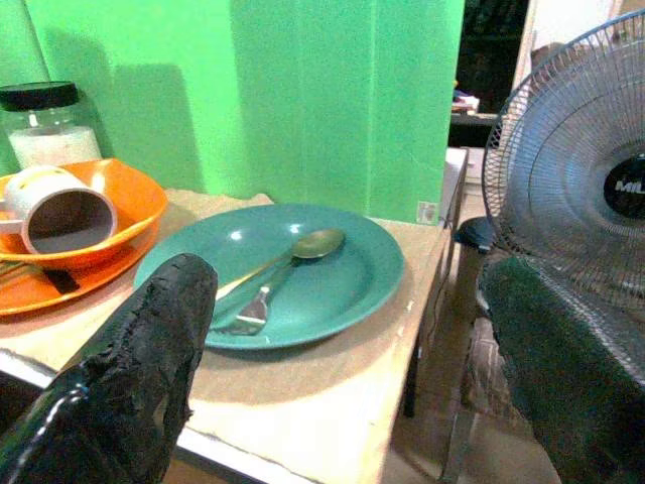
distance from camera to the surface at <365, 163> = 47.4 centimetres.
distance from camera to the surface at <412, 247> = 43.1 centimetres.
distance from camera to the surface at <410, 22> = 39.2 centimetres.
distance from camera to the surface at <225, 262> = 39.7 centimetres.
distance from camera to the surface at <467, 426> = 78.2 centimetres.
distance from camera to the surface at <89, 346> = 6.4 centimetres.
